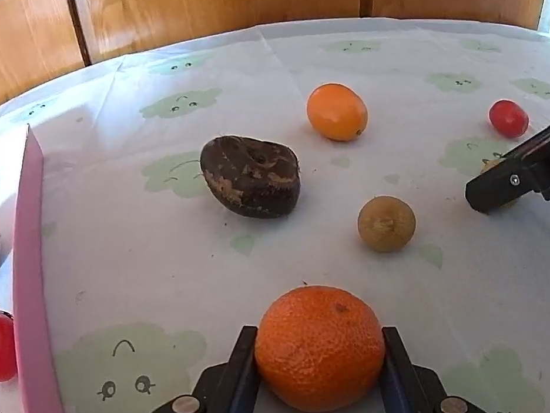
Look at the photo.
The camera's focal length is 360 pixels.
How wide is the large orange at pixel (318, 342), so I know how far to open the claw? roughly 3.7 centimeters
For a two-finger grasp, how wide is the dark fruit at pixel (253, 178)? roughly 4.6 centimeters
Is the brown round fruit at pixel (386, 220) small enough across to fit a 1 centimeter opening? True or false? false
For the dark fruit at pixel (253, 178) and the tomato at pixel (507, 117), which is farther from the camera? the tomato
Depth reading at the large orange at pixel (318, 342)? roughly 9.2 centimeters
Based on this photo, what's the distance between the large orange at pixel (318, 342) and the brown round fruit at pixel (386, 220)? roughly 6.9 centimeters
